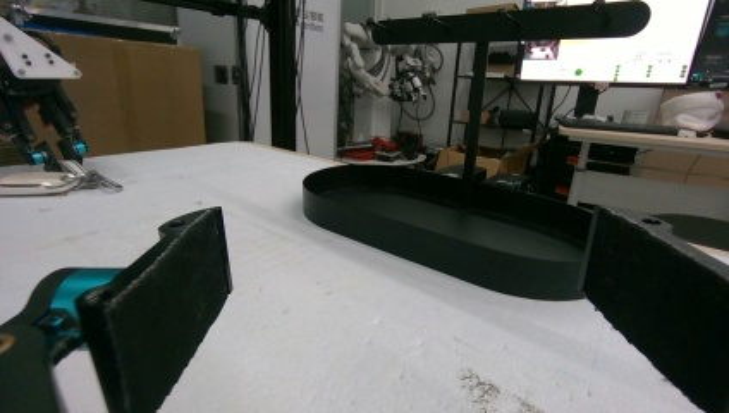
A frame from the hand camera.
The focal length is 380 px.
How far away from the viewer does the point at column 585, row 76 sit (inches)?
57.4 inches
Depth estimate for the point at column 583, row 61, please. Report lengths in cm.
144.6 centimetres
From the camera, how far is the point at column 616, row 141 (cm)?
120.5 centimetres
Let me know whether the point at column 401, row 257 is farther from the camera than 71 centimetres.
No
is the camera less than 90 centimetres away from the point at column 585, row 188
No
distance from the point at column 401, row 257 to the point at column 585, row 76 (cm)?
153.5 centimetres
